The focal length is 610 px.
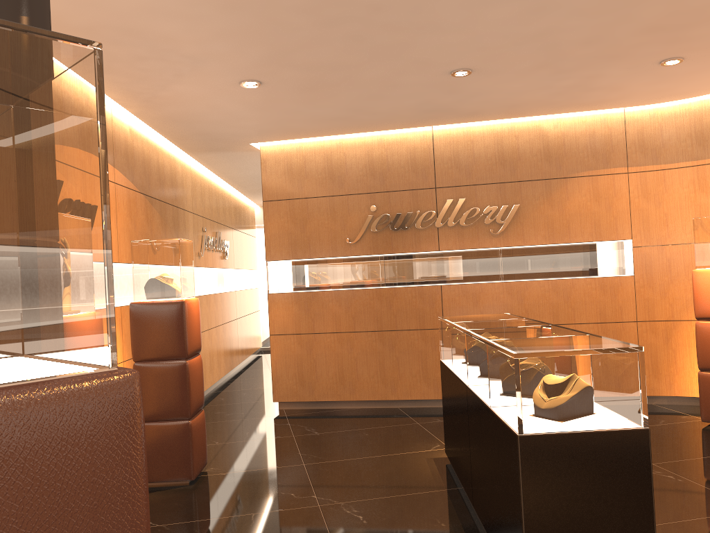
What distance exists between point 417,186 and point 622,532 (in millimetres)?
5026

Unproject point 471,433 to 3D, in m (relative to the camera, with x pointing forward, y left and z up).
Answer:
(3.96, -0.75, -1.08)

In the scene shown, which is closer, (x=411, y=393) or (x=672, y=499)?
(x=672, y=499)

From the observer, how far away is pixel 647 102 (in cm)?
663

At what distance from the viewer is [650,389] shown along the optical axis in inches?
269

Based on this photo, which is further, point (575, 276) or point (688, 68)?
point (575, 276)

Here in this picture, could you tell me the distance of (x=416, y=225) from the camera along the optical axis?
7.26m

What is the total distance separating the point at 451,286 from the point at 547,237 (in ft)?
4.05

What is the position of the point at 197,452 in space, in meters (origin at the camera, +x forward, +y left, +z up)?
(5.04, 1.29, -1.52)

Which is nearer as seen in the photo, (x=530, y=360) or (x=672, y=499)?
(x=530, y=360)

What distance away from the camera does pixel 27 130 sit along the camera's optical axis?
86cm

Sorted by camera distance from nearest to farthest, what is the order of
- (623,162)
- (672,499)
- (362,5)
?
(362,5), (672,499), (623,162)

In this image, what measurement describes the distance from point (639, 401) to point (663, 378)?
4.54 metres

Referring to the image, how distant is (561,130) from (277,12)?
13.9 feet

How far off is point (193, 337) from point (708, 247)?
4.82m

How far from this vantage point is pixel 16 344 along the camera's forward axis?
2.75 ft

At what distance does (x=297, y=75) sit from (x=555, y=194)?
136 inches

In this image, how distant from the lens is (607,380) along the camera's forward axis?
2.82 m

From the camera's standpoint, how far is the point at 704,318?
5.86 m

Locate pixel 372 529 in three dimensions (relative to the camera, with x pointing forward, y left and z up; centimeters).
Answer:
(392, -11, -167)

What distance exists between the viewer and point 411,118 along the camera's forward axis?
677 cm

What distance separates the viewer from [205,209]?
30.4 feet

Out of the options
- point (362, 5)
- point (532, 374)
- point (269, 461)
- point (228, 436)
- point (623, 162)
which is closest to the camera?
point (532, 374)
